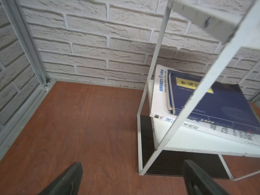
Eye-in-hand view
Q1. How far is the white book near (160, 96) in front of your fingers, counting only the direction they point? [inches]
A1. About 6.8 in

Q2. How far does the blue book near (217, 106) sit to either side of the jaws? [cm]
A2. Right by 18.4 cm

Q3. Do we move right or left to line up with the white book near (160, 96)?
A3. Right

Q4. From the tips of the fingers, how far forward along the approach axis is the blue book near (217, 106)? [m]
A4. About 0.149 m

